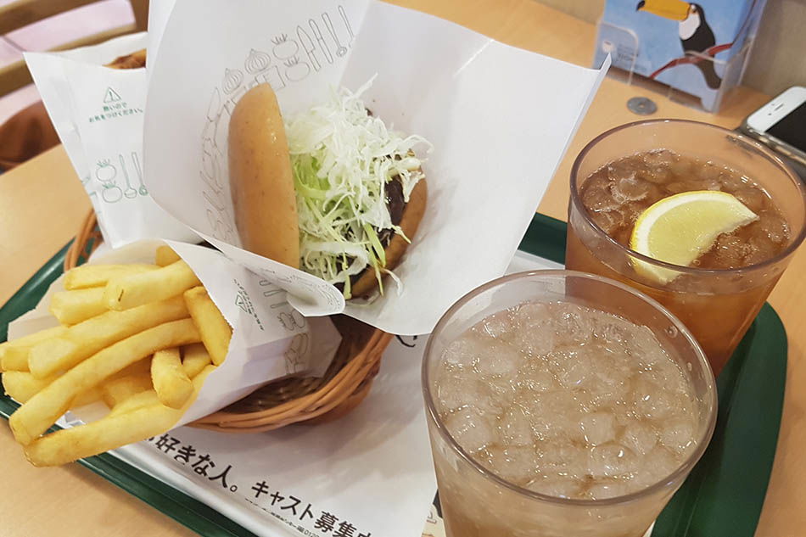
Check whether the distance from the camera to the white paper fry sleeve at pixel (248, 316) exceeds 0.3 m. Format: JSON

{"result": true}

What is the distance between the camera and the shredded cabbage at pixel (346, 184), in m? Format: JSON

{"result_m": 0.525}

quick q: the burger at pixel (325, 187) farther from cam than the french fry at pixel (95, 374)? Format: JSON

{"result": true}

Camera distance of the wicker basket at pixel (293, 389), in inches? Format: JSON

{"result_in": 20.0}

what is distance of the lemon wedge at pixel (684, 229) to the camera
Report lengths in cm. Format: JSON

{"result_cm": 45.8}

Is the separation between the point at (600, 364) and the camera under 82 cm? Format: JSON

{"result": true}

